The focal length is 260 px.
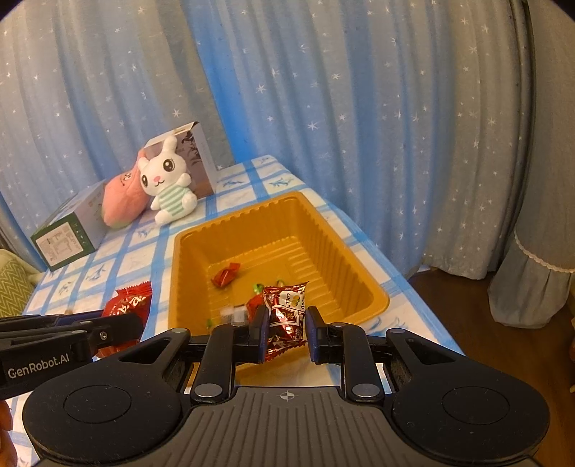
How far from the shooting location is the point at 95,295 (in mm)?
442

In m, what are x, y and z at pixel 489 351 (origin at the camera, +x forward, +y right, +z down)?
(0.849, 0.869, 0.441)

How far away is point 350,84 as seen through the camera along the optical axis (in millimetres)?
654

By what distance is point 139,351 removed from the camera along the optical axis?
73 millimetres

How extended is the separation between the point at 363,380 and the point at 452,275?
1428 millimetres

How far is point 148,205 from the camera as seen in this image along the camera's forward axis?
737mm

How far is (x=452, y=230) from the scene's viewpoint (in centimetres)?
106.2

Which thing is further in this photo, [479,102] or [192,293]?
[479,102]

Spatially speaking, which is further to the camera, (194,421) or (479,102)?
(479,102)

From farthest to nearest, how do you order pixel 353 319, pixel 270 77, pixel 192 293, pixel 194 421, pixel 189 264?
pixel 270 77, pixel 189 264, pixel 192 293, pixel 353 319, pixel 194 421

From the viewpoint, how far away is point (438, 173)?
2.951ft

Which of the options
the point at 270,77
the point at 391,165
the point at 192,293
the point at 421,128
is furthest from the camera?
the point at 391,165

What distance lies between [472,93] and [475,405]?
107.3 cm

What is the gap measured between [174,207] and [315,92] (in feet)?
1.73

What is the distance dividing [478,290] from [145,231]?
4.663ft

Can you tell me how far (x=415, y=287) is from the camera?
1.21 meters

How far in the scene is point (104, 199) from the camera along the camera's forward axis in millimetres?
619

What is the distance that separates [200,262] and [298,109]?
58.2cm

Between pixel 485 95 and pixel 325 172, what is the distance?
0.70 metres

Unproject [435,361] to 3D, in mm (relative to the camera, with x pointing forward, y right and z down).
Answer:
(70, 47, 35)

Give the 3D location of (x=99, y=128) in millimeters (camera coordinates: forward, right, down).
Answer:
(735, -681, -439)

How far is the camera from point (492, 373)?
0.05m

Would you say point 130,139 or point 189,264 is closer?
point 189,264
